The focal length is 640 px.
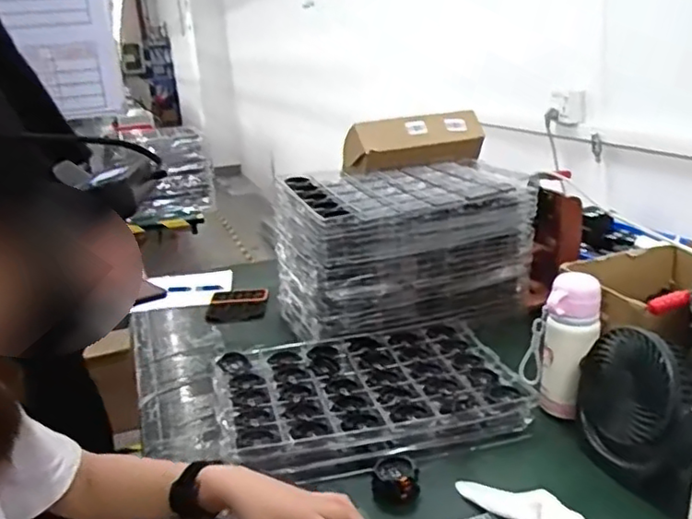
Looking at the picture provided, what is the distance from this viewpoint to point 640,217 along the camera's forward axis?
1609 mm

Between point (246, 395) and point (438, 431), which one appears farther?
point (246, 395)

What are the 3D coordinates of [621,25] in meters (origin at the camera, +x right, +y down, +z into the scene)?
(0.646, -0.549, 1.494)

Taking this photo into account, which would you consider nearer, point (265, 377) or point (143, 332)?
point (265, 377)

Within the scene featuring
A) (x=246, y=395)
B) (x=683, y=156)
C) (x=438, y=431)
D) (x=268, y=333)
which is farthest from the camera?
(x=683, y=156)

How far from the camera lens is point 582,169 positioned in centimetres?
164.8

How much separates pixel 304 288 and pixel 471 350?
13.19 inches

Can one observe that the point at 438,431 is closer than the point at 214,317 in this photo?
Yes

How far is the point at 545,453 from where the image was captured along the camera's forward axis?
0.88 metres

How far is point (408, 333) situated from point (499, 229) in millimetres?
260

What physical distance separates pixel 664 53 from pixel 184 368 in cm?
129.0

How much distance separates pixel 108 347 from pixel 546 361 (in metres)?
1.68

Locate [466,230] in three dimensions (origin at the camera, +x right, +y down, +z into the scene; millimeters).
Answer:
(221, -54, 1165)

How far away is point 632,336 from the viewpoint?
792 mm

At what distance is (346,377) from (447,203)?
0.37 meters

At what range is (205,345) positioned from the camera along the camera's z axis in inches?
49.61

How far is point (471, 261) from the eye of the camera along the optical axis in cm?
119.4

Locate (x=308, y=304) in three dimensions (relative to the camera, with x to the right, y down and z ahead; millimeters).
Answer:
(-70, 84, 1190)

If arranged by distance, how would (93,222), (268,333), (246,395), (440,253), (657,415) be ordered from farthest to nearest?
1. (268,333)
2. (440,253)
3. (246,395)
4. (657,415)
5. (93,222)

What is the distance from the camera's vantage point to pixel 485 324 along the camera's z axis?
125.4 cm

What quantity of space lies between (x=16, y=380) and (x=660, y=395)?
710mm

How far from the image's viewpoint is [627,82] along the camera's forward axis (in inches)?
61.97

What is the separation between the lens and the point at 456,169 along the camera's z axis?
4.651ft
